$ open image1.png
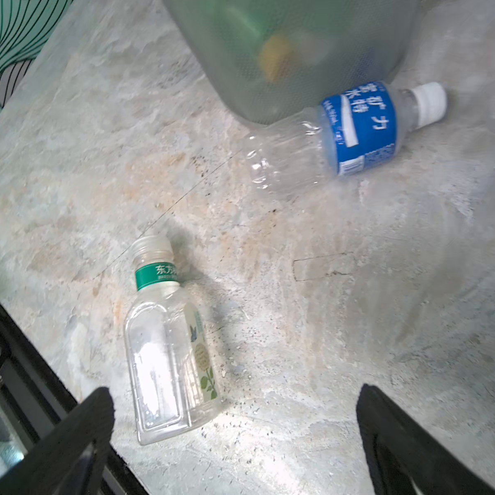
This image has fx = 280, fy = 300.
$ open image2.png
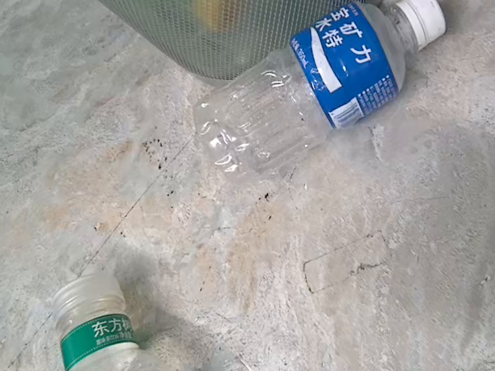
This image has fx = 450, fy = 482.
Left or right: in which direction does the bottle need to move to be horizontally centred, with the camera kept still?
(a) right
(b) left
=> (b) left
